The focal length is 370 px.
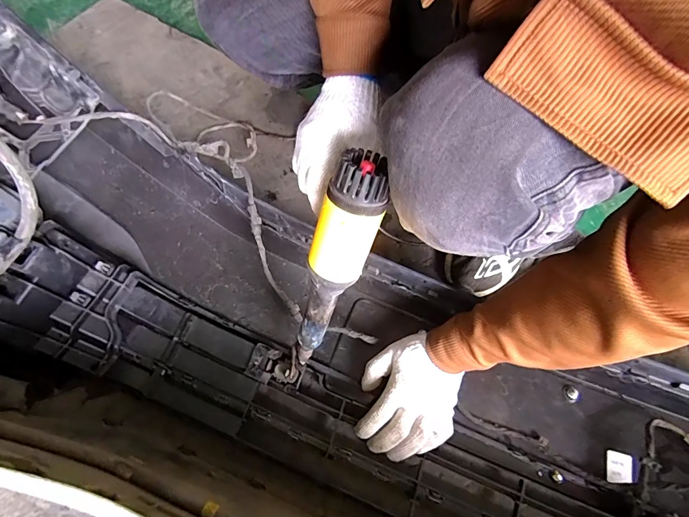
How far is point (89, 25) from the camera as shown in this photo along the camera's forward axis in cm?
84.0

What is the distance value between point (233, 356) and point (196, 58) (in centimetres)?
64.4

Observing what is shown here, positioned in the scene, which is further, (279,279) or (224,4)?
(279,279)

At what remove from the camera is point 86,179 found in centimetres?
52.4

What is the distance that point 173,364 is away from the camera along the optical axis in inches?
19.70

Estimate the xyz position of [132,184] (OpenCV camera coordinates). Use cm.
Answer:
(-31.8, -11.0, 55.7)

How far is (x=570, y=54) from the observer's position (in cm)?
20.2

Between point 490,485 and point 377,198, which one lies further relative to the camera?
point 490,485

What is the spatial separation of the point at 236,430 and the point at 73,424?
0.19 m

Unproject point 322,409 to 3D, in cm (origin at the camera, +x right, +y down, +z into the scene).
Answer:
(-3.1, 20.9, 50.9)

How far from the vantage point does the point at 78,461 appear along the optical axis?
1.088ft

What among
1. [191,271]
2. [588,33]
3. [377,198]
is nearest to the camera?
[588,33]

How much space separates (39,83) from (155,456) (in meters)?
0.50

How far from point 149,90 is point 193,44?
142mm

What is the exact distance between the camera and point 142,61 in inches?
31.77

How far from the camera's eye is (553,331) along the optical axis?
358 millimetres

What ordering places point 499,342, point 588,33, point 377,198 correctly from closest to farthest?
point 588,33 → point 377,198 → point 499,342

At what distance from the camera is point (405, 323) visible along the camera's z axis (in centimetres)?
58.2

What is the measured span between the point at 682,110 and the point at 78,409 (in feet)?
2.06

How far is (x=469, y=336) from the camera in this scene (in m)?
0.45

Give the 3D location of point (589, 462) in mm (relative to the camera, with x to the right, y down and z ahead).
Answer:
(339, 283, 513)

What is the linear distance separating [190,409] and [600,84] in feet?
1.74

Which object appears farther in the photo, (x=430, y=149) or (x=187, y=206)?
(x=187, y=206)
